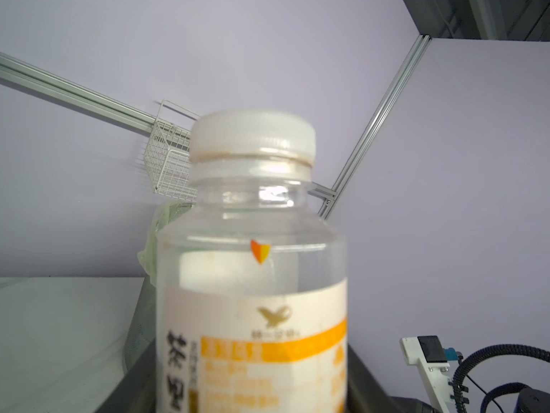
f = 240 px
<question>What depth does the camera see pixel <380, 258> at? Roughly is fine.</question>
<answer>About 33 inches.</answer>
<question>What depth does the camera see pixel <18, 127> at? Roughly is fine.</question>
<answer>About 15 inches.</answer>
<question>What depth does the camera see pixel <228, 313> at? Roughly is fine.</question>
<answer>About 2 inches.</answer>
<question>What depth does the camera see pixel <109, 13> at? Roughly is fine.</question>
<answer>About 15 inches.</answer>
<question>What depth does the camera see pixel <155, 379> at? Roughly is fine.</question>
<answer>About 3 inches.</answer>
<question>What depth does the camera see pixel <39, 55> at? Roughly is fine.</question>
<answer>About 14 inches.</answer>
